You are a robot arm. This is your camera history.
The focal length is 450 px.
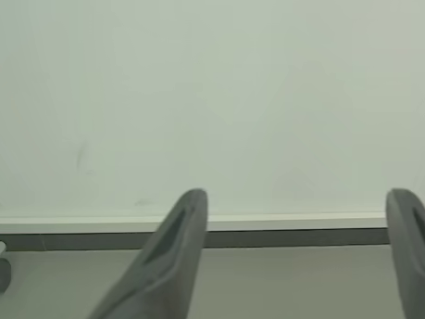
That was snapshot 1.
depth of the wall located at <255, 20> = 59.8 cm
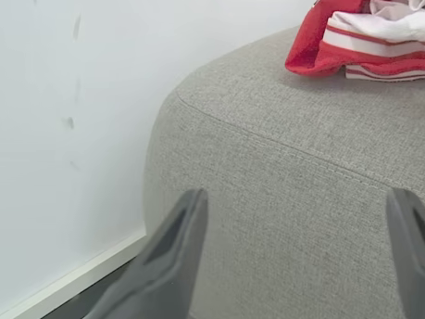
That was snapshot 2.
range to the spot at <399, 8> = 30.0 cm
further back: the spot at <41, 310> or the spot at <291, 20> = The spot at <291, 20>
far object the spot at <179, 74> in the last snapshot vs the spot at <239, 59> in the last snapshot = The spot at <179, 74> in the last snapshot
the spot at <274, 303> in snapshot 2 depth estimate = 34.0 cm
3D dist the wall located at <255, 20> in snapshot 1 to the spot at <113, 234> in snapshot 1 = 42.4 cm
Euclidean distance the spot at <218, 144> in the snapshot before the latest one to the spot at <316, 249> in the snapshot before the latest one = 25.9 cm
